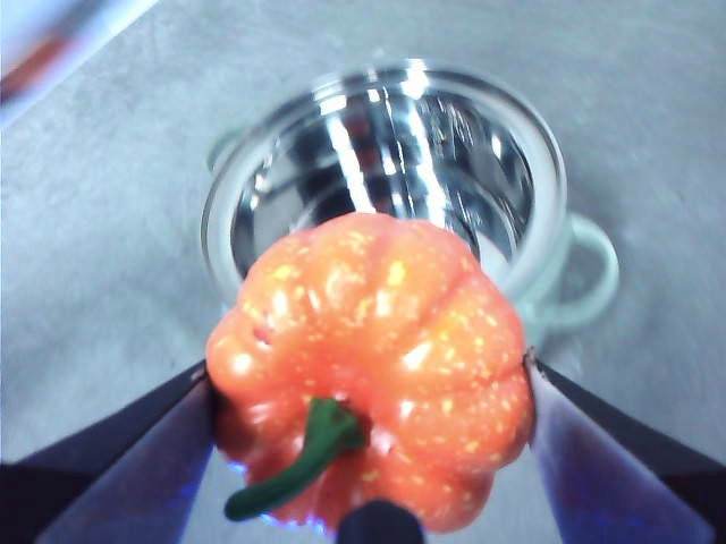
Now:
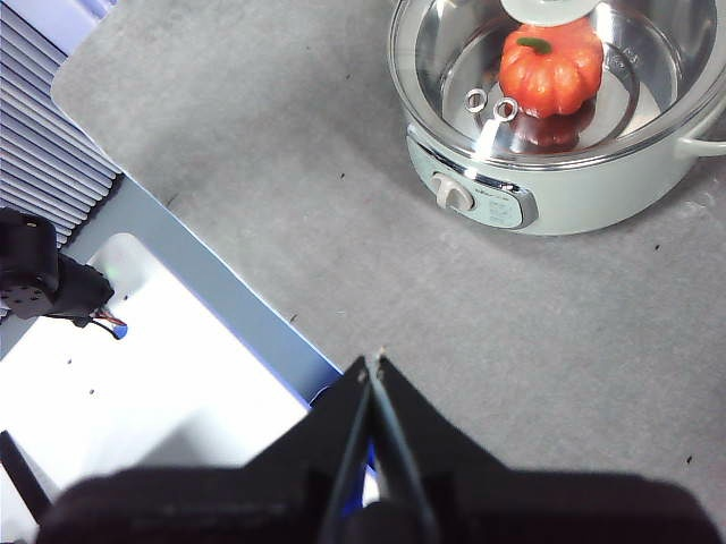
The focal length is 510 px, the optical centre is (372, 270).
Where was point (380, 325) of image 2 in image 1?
out of view
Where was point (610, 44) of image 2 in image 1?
[446, 208]
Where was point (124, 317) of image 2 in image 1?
out of view
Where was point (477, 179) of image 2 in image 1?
hidden
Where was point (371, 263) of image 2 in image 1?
hidden
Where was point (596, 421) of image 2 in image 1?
out of view
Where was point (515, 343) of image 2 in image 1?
out of view
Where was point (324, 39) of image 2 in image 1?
[163, 213]
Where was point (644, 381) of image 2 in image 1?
out of view
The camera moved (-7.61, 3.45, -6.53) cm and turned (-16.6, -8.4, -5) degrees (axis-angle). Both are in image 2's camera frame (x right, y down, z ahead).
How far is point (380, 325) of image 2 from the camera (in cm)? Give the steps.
In image 1: out of view, so can't triangulate
Estimated depth: about 47.6 cm
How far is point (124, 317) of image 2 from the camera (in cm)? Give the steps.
In image 1: out of view, so can't triangulate
Estimated depth: about 55.6 cm
